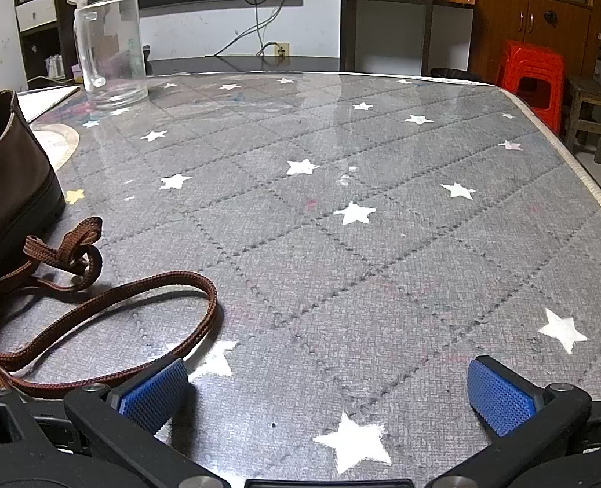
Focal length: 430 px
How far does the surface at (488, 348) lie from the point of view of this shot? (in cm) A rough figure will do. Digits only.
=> 16
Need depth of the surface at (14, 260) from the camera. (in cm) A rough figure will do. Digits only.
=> 20
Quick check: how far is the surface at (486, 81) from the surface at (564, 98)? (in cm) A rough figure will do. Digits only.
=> 42
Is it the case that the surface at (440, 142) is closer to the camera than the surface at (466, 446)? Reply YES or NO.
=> NO.
